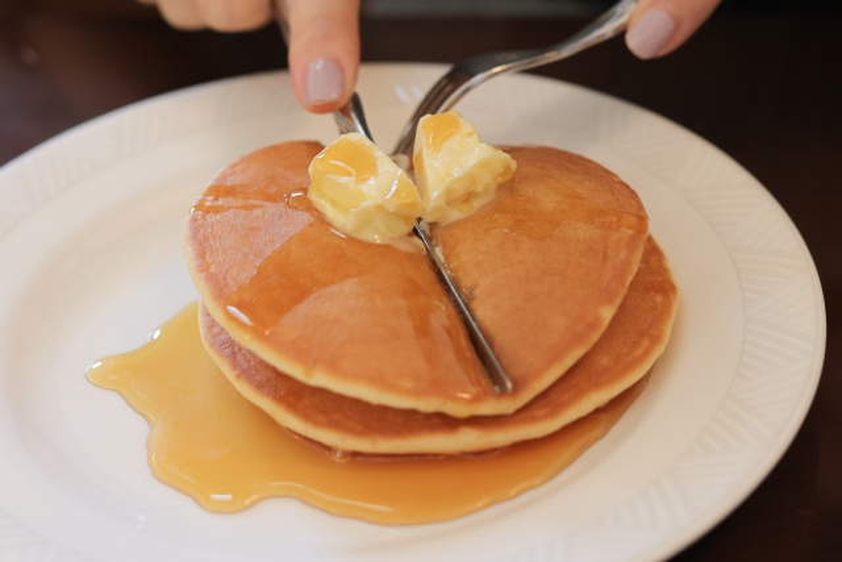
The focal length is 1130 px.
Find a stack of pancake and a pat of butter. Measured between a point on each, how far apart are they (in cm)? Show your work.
Stack of pancake: at (403, 320), depth ~ 27.1 cm
Pat of butter: at (363, 191), depth ~ 28.6 cm
Gap across the image ~ 3.4 cm
Depth gap = 28.6 - 27.1 = 1.5 cm
Total distance = sqrt(gap across the image**2 + depth gap**2) = sqrt(3.4**2 + 1.5**2) = 3.7 cm
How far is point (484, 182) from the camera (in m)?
0.297
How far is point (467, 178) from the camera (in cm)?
29.3
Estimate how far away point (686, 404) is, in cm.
27.6
